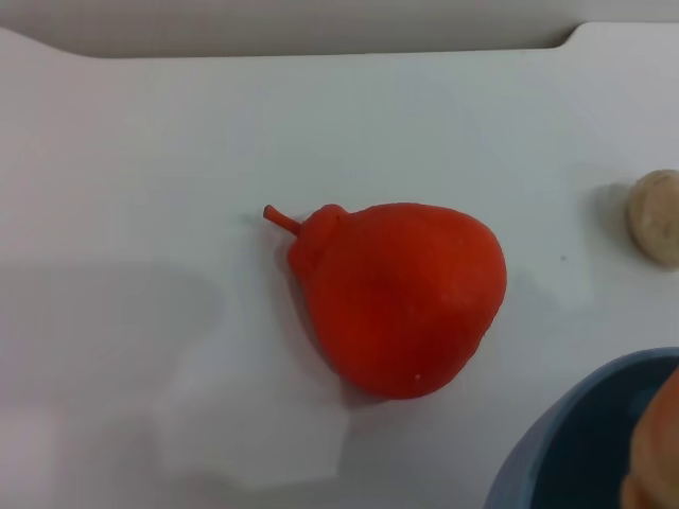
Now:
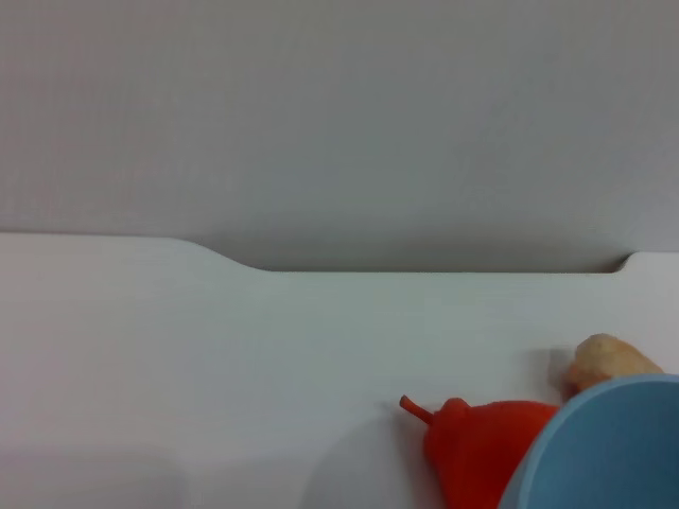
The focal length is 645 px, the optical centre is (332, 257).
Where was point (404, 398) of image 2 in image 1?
[269, 207]
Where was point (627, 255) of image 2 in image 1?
[575, 25]
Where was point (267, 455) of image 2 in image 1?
[86, 283]
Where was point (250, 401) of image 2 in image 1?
[64, 220]
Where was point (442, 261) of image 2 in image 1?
[344, 40]
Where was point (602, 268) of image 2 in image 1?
[544, 43]
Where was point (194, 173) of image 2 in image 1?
out of view
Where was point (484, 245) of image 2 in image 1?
[394, 17]
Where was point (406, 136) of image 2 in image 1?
out of view
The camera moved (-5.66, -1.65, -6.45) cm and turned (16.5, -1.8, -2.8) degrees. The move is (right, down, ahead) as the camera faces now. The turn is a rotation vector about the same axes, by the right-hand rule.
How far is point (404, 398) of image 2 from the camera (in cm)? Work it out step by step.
Match in image 1: (269, 207)
Lens distortion: small
With the camera's turn undone = (269, 207) rotated by (-16.5, 1.8, 2.8) degrees = (286, 392)
Parallax in x = 286 - 404 = -118 px
Pixels from centre = 286 - 332 = -46 px
Depth = (focal length * move right - pixels from centre * move ahead) / parallax = (645 * (-5.66) - (-46) * (-6.45)) / (-118) = (-3650.7 - 296.7) / (-118) = -3947.4 / (-118) = 33.5 cm
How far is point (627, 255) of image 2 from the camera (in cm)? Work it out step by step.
Match in image 1: (575, 25)
Lens distortion: small
With the camera's turn undone = (575, 25) rotated by (-16.5, 1.8, 2.8) degrees = (590, 230)
Parallax in x = 590 - 627 = -37 px
Pixels from centre = 590 - 332 = 258 px
Depth = (focal length * move right - pixels from centre * move ahead) / parallax = (645 * (-5.66) - 258 * (-6.45)) / (-37) = (-3650.7 - (-1664.1)) / (-37) = -1986.6 / (-37) = 53.7 cm
